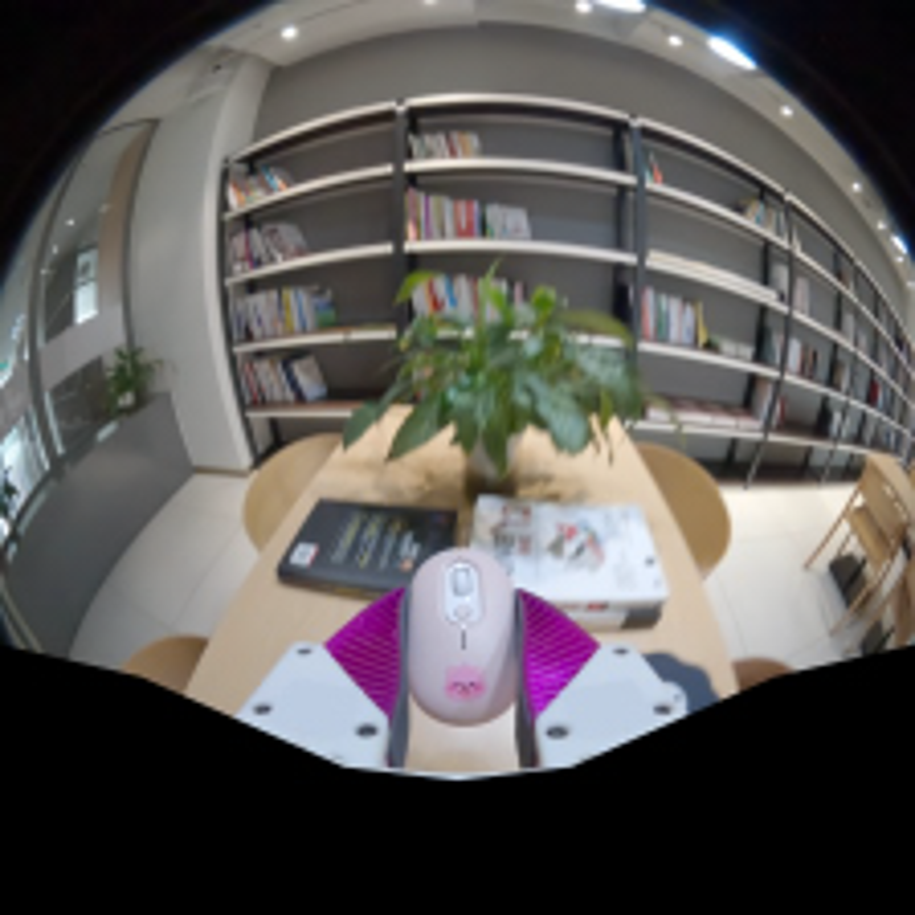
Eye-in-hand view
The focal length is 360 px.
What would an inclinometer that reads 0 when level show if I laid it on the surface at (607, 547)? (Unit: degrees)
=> 1 deg
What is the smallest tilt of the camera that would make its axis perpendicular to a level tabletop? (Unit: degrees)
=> 59 deg
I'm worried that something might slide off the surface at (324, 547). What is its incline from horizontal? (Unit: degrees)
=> 0 deg
